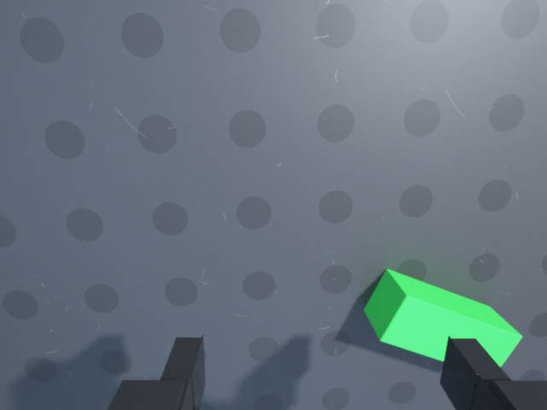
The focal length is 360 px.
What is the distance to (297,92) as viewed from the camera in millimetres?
192

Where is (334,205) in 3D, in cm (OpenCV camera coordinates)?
(3.6, 0.0, 21.3)

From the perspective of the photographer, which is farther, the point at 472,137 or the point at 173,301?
the point at 173,301

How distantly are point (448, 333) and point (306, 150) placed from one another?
0.438 feet

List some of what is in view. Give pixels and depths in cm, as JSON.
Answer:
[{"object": "block", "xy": [434, 319], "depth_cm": 20.5}]

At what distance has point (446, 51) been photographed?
0.191 metres

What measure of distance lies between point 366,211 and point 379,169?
0.086 ft

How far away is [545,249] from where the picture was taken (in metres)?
0.232

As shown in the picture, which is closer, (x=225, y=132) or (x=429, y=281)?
(x=225, y=132)

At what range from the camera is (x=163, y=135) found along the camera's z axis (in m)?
0.194

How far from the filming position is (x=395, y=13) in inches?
7.22

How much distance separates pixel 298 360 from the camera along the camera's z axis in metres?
0.246

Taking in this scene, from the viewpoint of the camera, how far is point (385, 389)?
10.21 inches

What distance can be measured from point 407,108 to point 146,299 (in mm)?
191

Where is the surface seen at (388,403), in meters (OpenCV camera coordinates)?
(0.084, 0.145, 0.263)

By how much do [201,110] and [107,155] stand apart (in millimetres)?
57

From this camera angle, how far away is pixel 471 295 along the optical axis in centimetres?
23.9
